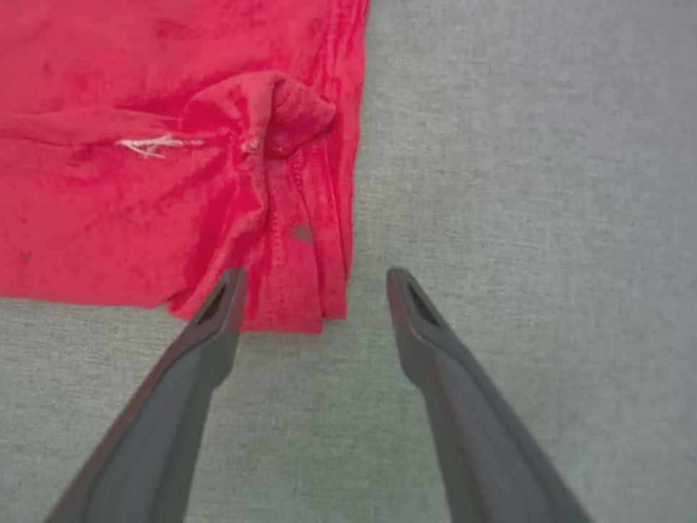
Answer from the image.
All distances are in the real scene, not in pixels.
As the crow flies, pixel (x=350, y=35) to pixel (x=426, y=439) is 0.161 meters.
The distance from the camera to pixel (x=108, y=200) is 0.112 meters.
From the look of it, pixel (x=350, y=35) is 0.141 meters from the camera.
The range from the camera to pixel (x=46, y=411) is 0.114 meters.
